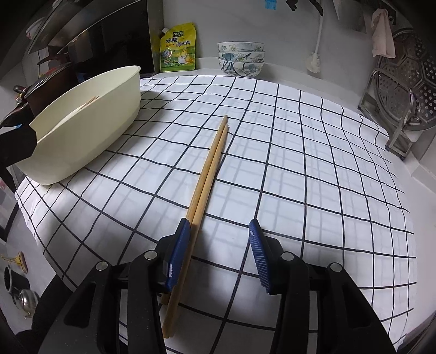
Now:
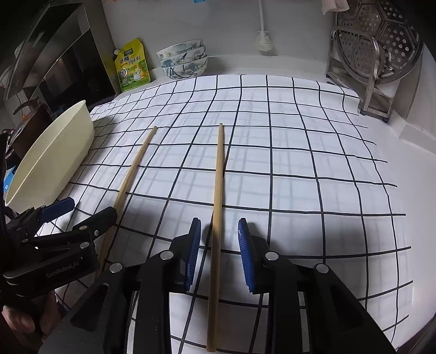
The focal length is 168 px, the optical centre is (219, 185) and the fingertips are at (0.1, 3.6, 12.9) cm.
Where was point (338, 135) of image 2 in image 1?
[374, 164]
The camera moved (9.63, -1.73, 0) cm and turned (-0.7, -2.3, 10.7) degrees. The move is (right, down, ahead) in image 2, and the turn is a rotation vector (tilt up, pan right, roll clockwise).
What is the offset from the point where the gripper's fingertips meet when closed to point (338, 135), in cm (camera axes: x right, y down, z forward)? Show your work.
Match in image 1: (374, 164)
Lens distortion: too large to triangulate
Depth by eye ≈ 17.7 cm
Right of the camera ≈ 16.1 cm
Down from the camera ≈ -6.8 cm
Offset = (right, down, depth) - fingertips = (16.1, -6.8, 17.7) - (0.1, 3.6, 12.9) = (16.0, -10.4, 4.8) cm
Would the fingertips close on that exact spot? no
